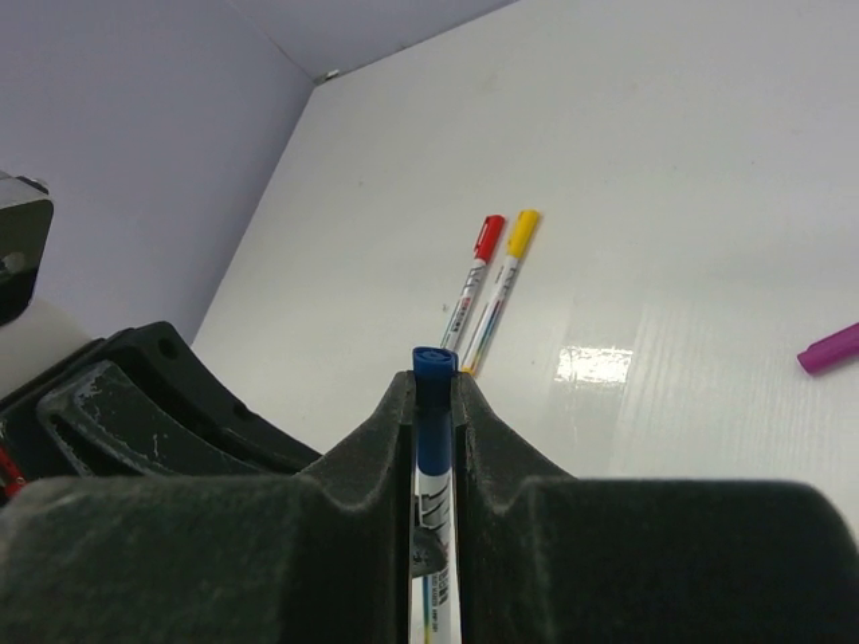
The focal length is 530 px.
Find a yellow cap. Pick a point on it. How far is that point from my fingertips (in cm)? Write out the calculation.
Where the fingertips would meet: at (434, 385), depth ~ 15.0 cm
Yellow cap: at (520, 235), depth ~ 40.0 cm
Ahead = object depth - fingertip depth = 40.0 - 15.0 = 25.0 cm
Right of the fingertips ~ 6.3 cm
Down from the fingertips ~ -8.7 cm
Distance = sqrt(ahead**2 + right**2 + down**2) = sqrt(25.0**2 + 6.3**2 + (-8.7)**2) = 27.2 cm
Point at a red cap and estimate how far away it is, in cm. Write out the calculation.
Location: (490, 234)
Opposite edges: (480, 258), (498, 215)
Span in pixels = sqrt((498 - 480)**2 + (258 - 215)**2) = 47 px
Actual span ~ 3.9 cm
Distance from the camera = focal length * actual span / span in pixels = 530 * 3.9 / 47 = 44.0 cm
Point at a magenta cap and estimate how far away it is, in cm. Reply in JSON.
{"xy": [824, 354], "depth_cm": 24.7}
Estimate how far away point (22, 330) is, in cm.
15.0
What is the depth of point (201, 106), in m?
0.723
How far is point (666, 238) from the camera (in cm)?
33.3
